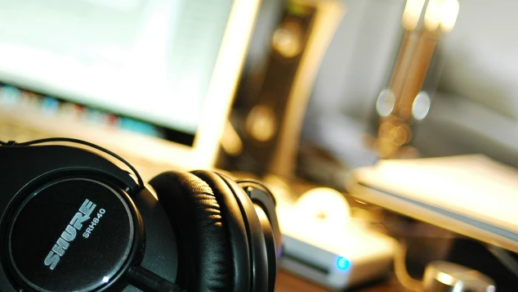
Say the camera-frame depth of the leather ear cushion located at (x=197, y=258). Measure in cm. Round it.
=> 42cm
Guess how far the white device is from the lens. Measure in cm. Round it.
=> 64cm
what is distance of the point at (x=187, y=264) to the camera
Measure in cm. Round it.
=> 42cm
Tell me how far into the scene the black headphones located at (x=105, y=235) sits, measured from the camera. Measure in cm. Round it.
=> 42cm
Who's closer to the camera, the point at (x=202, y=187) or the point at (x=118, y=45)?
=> the point at (x=202, y=187)
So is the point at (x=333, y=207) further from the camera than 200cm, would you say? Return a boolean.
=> false
